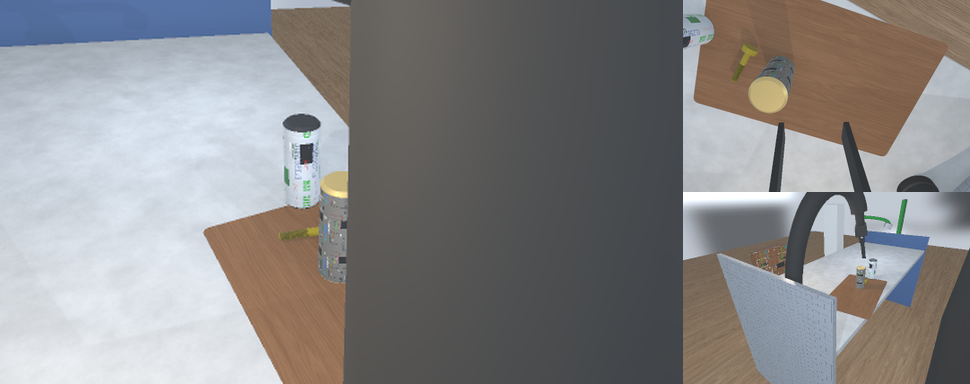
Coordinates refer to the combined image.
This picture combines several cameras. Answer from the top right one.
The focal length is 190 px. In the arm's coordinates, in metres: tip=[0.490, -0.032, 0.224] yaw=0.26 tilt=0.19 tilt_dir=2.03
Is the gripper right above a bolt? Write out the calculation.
Bolt: at (748, 52)
Spot straight below the gripper: (810, 65)
Gap right in the image ≈ -0.110 m
Gap up in the image ≈ 0.031 m
Image right, in the arm's axes = (cos(yaw), sin(yaw)) = (cos(0.26), sin(0.26)) = (0.966, 0.257)
Image up, in the arm's axes = (-sin(yaw), cos(yaw)) = (-0.257, 0.966)
Move = gap right × image right + gap up × image up = -0.110 × (0.966, 0.257) + 0.031 × (-0.257, 0.966) = (-0.114, 0.002) m
Target = tip + move = (0.490, -0.032) + (-0.114, 0.002) = (0.376, -0.030) m
Distance to move = √((-0.114)² + 0.002²) = 0.114 m
Lined up (within 0.02 m)? 0.114 ≥ 0.02, so no
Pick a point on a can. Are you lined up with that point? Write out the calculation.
Can: at (772, 85)
Spot straight below the gripper: (810, 65)
Gap right in the image ≈ -0.050 m
Gap up in the image ≈ 0.009 m, ignoring height (the point only appears below the landing spot because of the viewpoint)
Image right, in the arm's axes = (cos(yaw), sin(yaw)) = (cos(0.26), sin(0.26)) = (0.966, 0.257)
Image up, in the arm's axes = (-sin(yaw), cos(yaw)) = (-0.257, 0.966)
Move = gap right × image right + gap up × image up = -0.050 × (0.966, 0.257) + 0.009 × (-0.257, 0.966) = (-0.051, -0.004) m
Target = tip + move = (0.490, -0.032) + (-0.051, -0.004) = (0.439, -0.036) m
Distance to move = √((-0.051)² + (-0.004)²) = 0.051 m
Lined up (within 0.02 m)? 0.051 ≥ 0.02, so no
